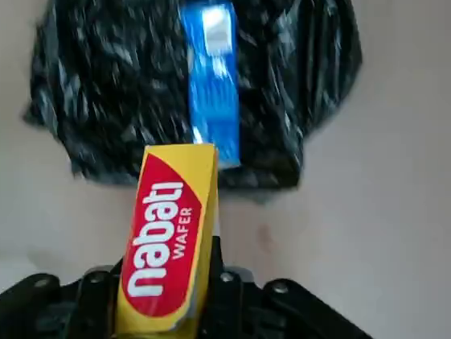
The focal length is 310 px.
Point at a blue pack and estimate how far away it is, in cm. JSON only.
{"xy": [208, 22], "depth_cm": 29.5}
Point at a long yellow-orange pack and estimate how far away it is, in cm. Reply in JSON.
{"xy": [166, 264], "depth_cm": 10.3}
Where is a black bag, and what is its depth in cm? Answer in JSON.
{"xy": [110, 67], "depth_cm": 39.2}
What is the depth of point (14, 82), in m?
0.431
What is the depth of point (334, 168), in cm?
42.9
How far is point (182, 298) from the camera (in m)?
0.096
